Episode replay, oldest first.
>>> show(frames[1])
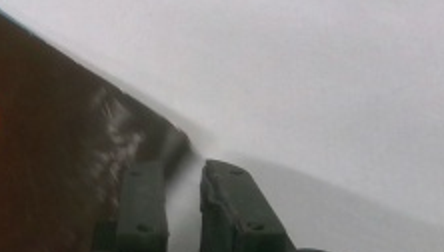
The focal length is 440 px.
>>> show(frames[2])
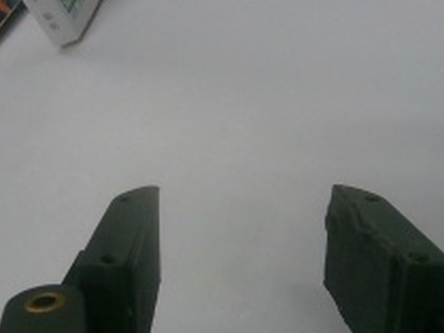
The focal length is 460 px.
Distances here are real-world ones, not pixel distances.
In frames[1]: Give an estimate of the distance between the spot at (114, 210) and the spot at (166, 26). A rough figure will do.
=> About 70mm
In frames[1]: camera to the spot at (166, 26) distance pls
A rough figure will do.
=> About 145mm
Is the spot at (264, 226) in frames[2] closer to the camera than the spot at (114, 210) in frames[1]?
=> No
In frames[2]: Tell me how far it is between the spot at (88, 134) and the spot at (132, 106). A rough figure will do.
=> About 25mm
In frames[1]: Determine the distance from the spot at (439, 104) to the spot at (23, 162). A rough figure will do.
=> About 109mm
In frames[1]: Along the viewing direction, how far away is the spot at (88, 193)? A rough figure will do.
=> About 104mm
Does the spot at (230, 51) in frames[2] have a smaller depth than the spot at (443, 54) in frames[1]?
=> No
